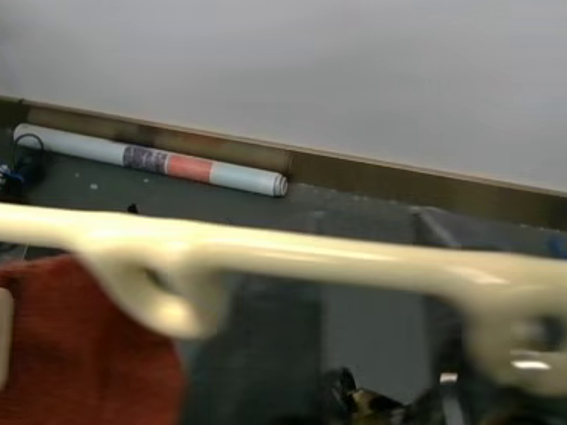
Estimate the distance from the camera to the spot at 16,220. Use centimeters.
7 cm
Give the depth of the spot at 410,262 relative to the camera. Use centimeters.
7 cm
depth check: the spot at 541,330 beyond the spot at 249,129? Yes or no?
No
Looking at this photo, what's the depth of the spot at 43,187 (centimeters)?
119 cm
